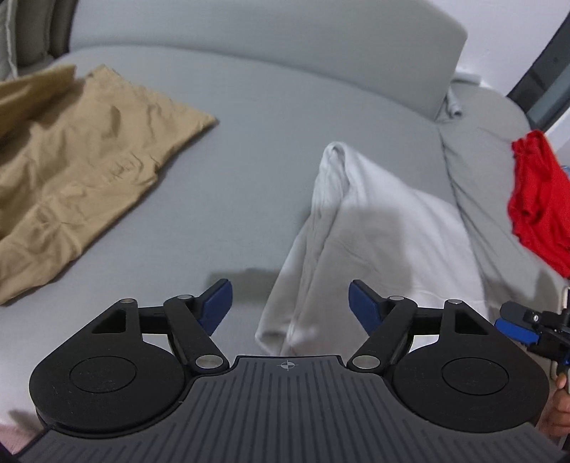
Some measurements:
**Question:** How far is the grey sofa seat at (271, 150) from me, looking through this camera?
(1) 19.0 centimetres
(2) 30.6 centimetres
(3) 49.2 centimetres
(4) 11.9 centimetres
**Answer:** 2

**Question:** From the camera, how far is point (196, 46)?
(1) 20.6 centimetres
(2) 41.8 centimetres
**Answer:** 2

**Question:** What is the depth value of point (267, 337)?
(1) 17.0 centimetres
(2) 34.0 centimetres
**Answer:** 1

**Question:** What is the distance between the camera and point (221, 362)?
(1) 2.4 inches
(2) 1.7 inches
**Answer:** 1

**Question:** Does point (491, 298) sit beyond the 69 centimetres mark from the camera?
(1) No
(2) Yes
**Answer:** 1

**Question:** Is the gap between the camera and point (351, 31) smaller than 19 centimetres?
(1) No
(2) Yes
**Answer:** 1

